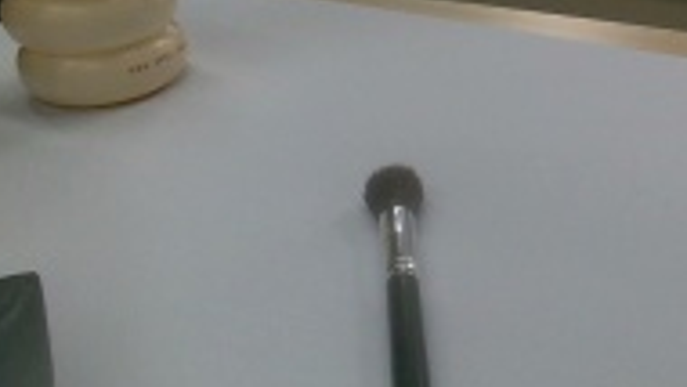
The black makeup brush at (403, 305) sits 262 mm from the camera.
The surface at (377, 330) sits 268 mm from the camera.
The surface at (580, 106) sits 411 mm from the camera.
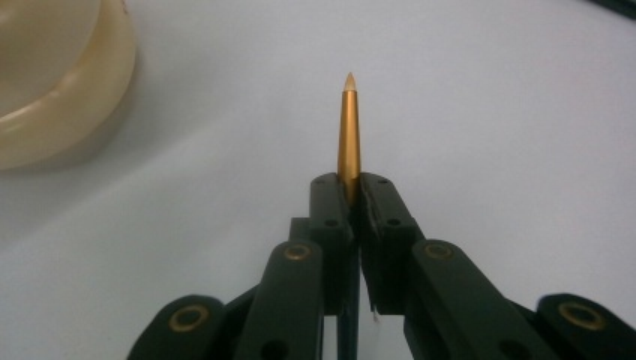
The surface at (128, 174) sits 139 mm from the camera.
The surface at (45, 213) sits 130 mm from the camera.
The surface at (618, 251) sits 179 mm from the camera.
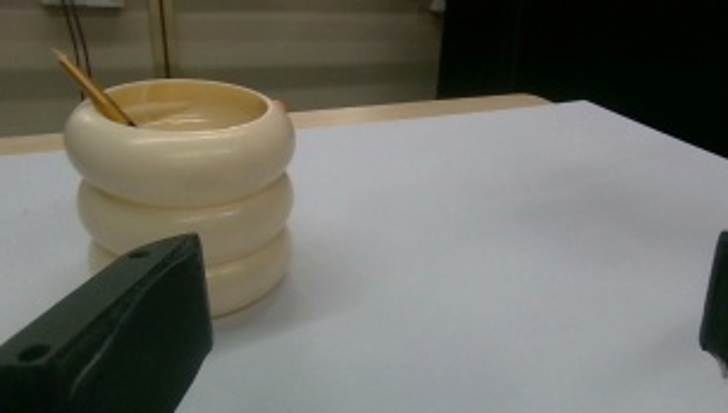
The surface at (669, 175) sits 500 mm from the camera.
The cream pot at (182, 187) sits 226 mm from the camera.
The stick at (89, 87) sits 238 mm from the camera.
